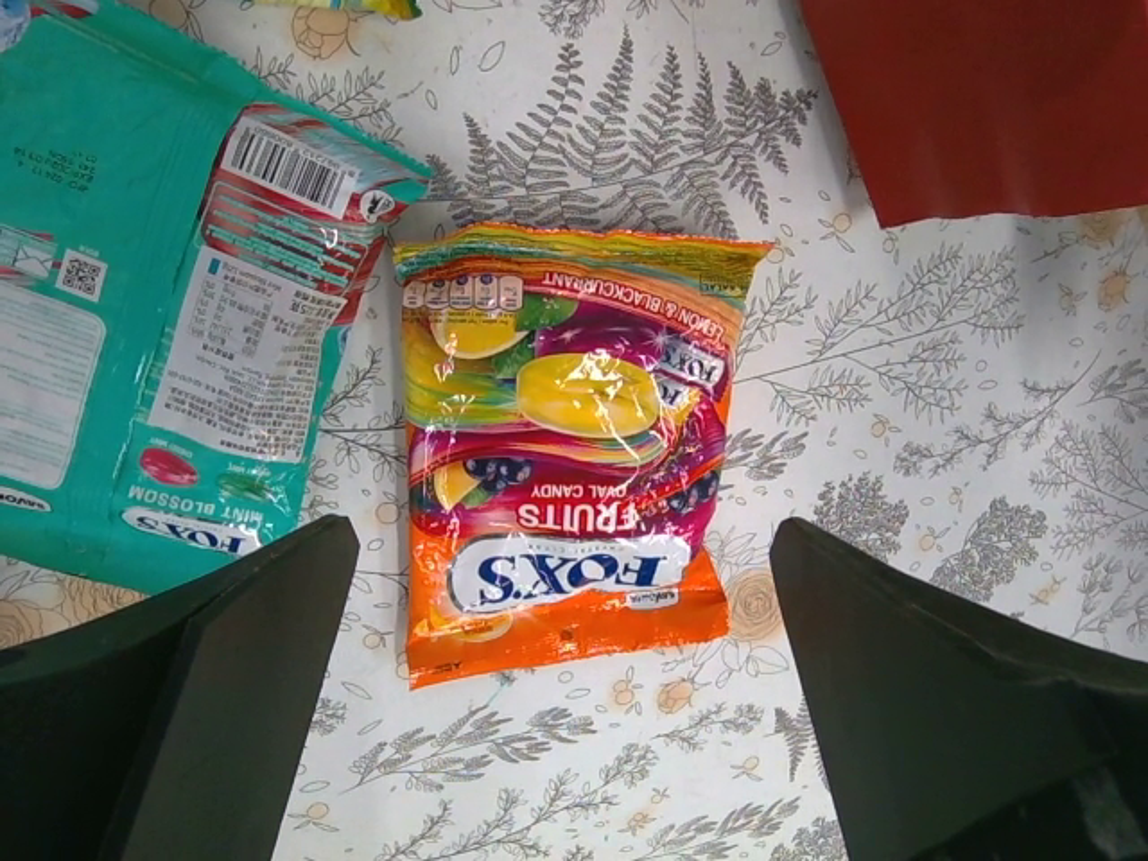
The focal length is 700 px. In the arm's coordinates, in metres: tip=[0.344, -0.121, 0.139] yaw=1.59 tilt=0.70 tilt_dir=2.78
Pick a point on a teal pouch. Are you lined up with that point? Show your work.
Teal pouch: pixel (192, 219)
Going straight down, the gripper lands at: (473, 425)
Gap right in the image ~ -0.083 m
Gap up in the image ~ 0.069 m
Image right, in the arm's axes = (cos(yaw), sin(yaw)) = (cos(1.59), sin(1.59)) = (-0.019, 1.000)
Image up, in the arm's axes = (-sin(yaw), cos(yaw)) = (-1.000, -0.019)
Move = gap right * image right + gap up * image up = -0.083 * (-0.019, 1.000) + 0.069 * (-1.000, -0.019) = (-0.067, -0.084) m
New position = tip + move = (0.344, -0.121) + (-0.067, -0.084) = (0.277, -0.205) m
Distance to move = sqrt((-0.067)**2 + (-0.084)**2) = 0.107 m
Lined up (within 0.02 m)? 0.107 >= 0.02, so no
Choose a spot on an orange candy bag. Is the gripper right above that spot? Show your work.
Orange candy bag: pixel (567, 354)
Going straight down, the gripper lands at: (473, 425)
Gap right in the image ~ 0.032 m
Gap up in the image ~ 0.025 m
Image right, in the arm's axes = (cos(yaw), sin(yaw)) = (cos(1.59), sin(1.59)) = (-0.019, 1.000)
Image up, in the arm's axes = (-sin(yaw), cos(yaw)) = (-1.000, -0.019)
Move = gap right * image right + gap up * image up = 0.032 * (-0.019, 1.000) + 0.025 * (-1.000, -0.019) = (-0.026, 0.032) m
New position = tip + move = (0.344, -0.121) + (-0.026, 0.032) = (0.318, -0.089) m
Distance to move = sqrt((-0.026)**2 + 0.032**2) = 0.041 m
Lined up (within 0.02 m)? 0.041 >= 0.02, so no
